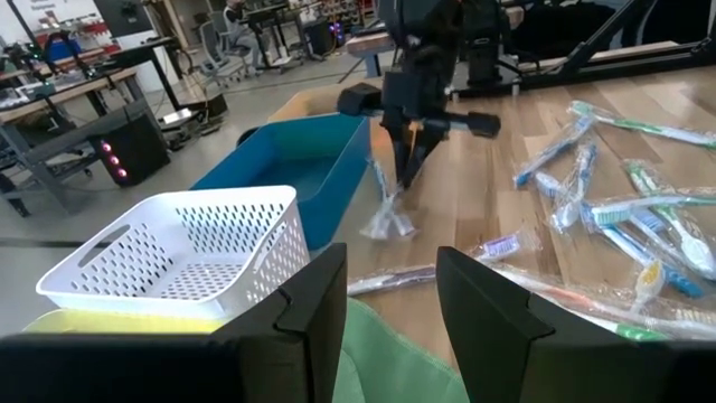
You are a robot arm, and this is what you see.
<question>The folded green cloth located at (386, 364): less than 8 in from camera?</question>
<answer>no</answer>
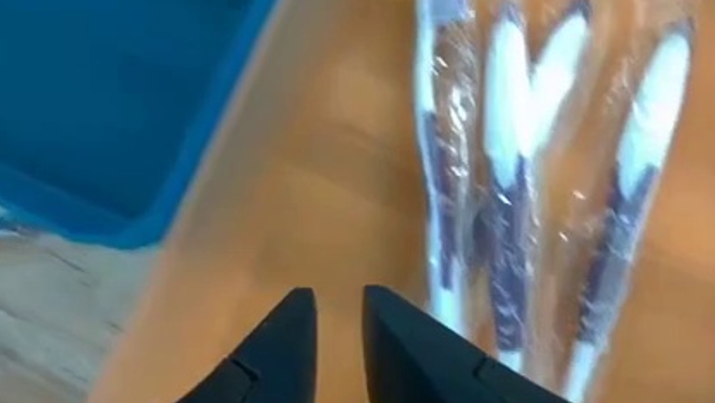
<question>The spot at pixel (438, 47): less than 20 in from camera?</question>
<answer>yes</answer>
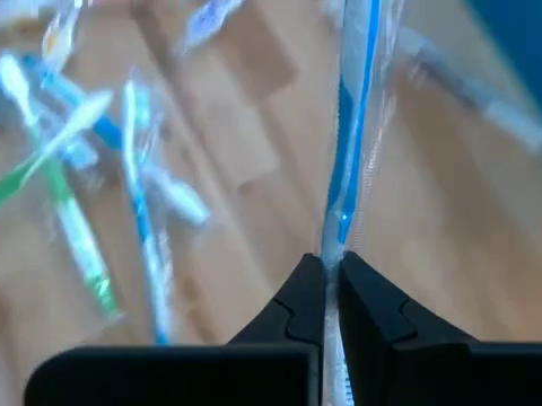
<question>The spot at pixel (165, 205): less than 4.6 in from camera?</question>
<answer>no</answer>
